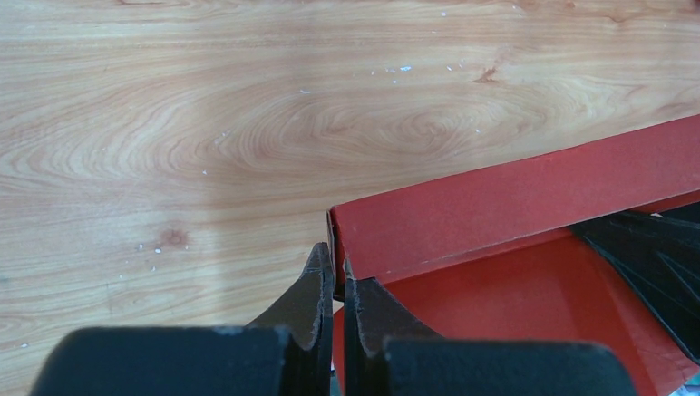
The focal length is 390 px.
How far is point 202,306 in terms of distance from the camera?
0.813ft

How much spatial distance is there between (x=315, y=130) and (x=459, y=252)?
0.179m

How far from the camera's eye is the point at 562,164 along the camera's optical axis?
0.119m

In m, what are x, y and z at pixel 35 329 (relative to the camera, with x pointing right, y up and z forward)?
(-0.178, -0.074, 0.215)

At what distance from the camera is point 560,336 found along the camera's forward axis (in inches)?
6.90

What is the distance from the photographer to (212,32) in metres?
0.240

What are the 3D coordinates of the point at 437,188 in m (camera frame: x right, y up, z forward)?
(0.026, 0.003, 0.116)

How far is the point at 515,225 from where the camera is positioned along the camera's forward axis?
0.365 feet

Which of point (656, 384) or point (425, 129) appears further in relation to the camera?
point (425, 129)

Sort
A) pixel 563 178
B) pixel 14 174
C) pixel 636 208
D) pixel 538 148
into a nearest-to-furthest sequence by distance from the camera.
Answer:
pixel 563 178 < pixel 636 208 < pixel 14 174 < pixel 538 148

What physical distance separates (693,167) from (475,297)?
0.313 ft

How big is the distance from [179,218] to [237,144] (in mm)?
59

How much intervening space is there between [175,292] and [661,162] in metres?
0.247

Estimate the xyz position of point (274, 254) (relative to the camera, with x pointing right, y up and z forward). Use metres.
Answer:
(-0.051, -0.038, 0.263)

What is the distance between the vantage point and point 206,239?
24.6 cm

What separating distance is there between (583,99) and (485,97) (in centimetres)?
11.1

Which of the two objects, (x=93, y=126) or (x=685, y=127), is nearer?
(x=685, y=127)

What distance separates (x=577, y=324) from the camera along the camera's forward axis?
17.7 centimetres

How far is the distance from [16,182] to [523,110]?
1.172 ft

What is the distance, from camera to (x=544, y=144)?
0.345 meters

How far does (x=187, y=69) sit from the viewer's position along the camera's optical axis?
0.776 ft

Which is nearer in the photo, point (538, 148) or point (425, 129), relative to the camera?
point (425, 129)

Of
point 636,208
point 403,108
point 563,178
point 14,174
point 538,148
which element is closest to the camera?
point 563,178
